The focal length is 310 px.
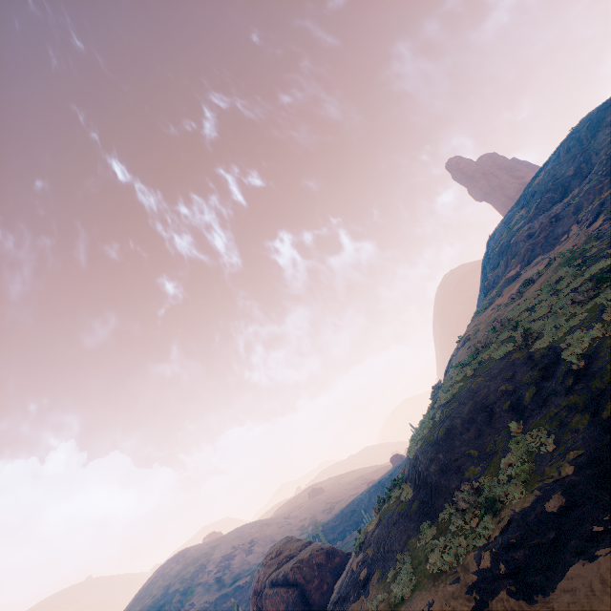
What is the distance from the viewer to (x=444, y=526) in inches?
433

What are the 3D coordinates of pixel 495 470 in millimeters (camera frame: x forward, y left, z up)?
(10812, -6707, -5829)

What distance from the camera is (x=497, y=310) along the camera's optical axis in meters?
26.7

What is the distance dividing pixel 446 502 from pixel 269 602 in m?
14.9

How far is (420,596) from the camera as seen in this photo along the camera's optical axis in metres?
9.08

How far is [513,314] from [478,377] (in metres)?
6.72

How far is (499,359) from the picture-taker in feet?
50.5

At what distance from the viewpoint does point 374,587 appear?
1229 centimetres

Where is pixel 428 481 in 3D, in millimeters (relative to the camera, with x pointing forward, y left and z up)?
(13406, -5383, -7730)

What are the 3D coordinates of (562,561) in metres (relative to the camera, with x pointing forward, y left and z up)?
(7.16, -6.03, -6.00)

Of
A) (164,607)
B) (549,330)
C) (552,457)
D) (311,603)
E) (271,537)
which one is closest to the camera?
(552,457)

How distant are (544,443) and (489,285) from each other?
36386mm

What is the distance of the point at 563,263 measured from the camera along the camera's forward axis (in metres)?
20.3

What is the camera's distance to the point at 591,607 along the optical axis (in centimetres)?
587

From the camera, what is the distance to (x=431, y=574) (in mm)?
9500

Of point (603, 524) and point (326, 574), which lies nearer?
point (603, 524)

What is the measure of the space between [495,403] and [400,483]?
6404 millimetres

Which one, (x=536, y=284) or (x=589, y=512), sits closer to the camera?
(x=589, y=512)

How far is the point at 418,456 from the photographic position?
15.1 m

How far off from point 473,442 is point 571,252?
716 inches

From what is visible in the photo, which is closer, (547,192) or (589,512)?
(589,512)

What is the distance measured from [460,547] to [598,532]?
376 centimetres

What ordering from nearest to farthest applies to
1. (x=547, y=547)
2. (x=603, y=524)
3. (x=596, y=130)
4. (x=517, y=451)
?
(x=603, y=524), (x=547, y=547), (x=517, y=451), (x=596, y=130)
